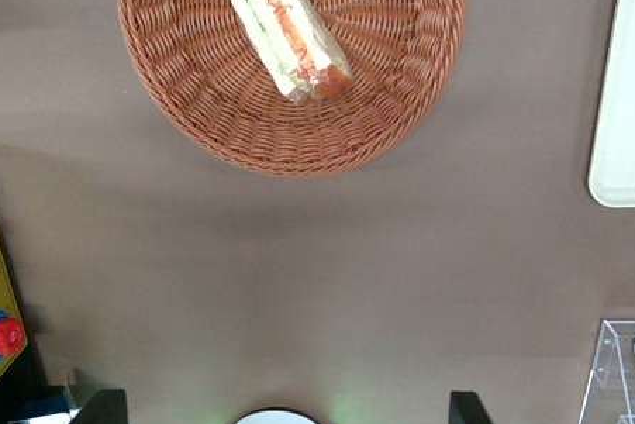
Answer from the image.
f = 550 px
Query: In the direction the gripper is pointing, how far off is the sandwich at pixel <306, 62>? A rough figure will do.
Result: Approx. 27 cm.
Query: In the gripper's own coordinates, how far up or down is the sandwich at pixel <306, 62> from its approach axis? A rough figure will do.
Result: Up: 13 cm.
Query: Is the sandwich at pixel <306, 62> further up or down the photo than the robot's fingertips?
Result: Up.
